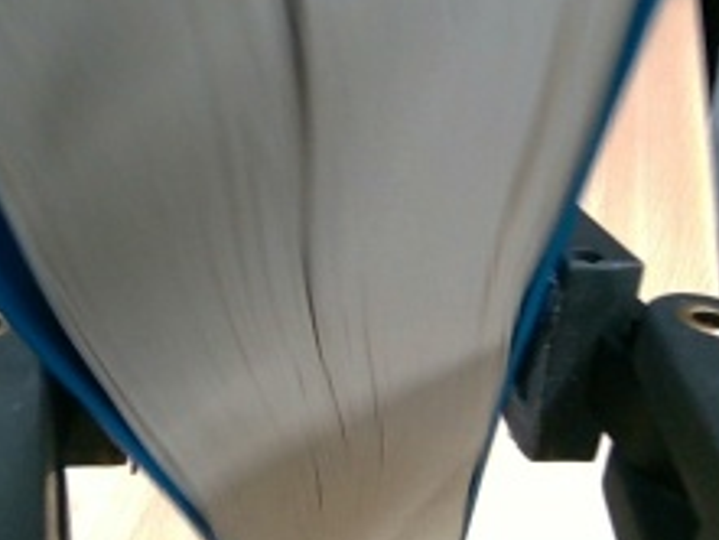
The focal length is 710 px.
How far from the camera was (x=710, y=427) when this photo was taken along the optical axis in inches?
2.55

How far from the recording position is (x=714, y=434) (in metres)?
0.064

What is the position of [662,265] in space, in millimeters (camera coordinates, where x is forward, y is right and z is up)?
(229, 91, 2)

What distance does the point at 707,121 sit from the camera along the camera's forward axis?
27.6 cm

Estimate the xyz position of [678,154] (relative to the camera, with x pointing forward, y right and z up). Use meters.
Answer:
(0.263, 0.110, 0.041)

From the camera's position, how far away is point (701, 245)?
0.236 m

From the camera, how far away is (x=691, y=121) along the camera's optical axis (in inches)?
10.80

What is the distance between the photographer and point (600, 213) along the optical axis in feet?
0.791

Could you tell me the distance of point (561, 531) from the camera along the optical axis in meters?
0.176

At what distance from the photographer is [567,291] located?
0.078 m

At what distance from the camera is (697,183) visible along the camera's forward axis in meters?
0.254

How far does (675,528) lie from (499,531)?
0.348ft

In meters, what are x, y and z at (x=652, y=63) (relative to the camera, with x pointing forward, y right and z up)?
(0.296, 0.116, 0.083)
